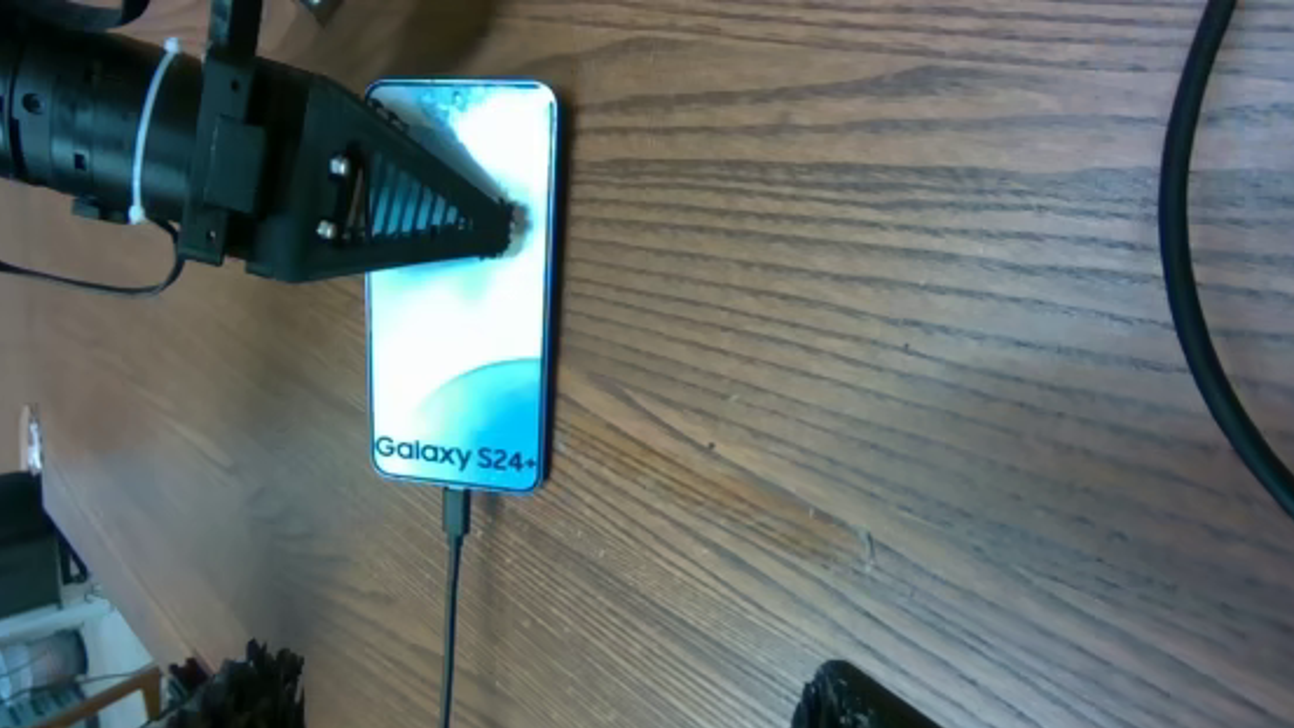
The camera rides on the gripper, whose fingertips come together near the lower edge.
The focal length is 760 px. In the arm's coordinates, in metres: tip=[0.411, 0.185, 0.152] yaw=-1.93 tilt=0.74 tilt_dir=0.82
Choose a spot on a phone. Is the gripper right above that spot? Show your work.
Phone: at (459, 312)
Going straight down, the gripper lands at: (931, 469)
Gap right in the picture ≈ -0.177 m
Gap up in the picture ≈ 0.040 m
Picture right, in the arm's axes = (cos(yaw), sin(yaw)) = (cos(-1.93), sin(-1.93)) = (-0.352, -0.936)
Picture up, in the arm's axes = (-sin(yaw), cos(yaw)) = (0.936, -0.352)
Move = gap right × picture right + gap up × picture up = -0.177 × (-0.352, -0.936) + 0.040 × (0.936, -0.352) = (0.100, 0.152) m
New position = tip + move = (0.411, 0.185) + (0.100, 0.152) = (0.511, 0.337) m
Distance to move = √(0.100² + 0.152²) = 0.182 m
Lined up (within 0.02 m)? 0.182 ≥ 0.02, so no
